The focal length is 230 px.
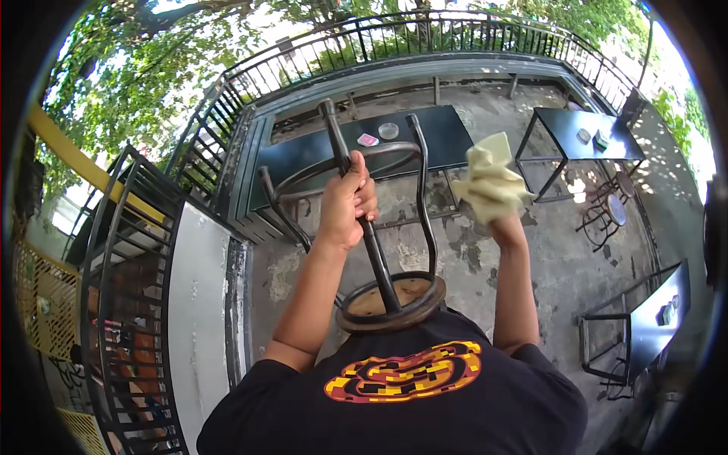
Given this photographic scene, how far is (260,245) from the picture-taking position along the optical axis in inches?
71.56

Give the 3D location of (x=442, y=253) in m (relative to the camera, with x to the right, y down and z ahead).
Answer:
(0.523, 0.145, 1.526)

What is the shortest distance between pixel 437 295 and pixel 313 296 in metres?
0.243

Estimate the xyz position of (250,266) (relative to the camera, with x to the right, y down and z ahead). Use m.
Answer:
(-0.947, 0.279, 1.749)

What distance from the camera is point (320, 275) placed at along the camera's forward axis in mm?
335

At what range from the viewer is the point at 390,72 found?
196.2cm

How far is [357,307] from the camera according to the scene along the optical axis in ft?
1.690

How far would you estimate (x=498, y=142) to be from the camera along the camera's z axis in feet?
1.172

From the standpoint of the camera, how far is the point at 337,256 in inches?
13.18

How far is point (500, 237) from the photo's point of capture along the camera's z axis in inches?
13.99

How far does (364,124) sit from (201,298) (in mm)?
1973

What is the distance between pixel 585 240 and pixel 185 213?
2.859m

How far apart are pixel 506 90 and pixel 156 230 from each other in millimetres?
3355

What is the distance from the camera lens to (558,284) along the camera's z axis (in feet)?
4.072

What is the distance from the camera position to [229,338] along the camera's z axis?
4.393ft

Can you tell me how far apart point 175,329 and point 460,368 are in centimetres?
131.3

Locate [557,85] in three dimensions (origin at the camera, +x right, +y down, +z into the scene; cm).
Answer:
(241.8, -185.3, 171.7)

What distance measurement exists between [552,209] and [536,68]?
67.11 inches
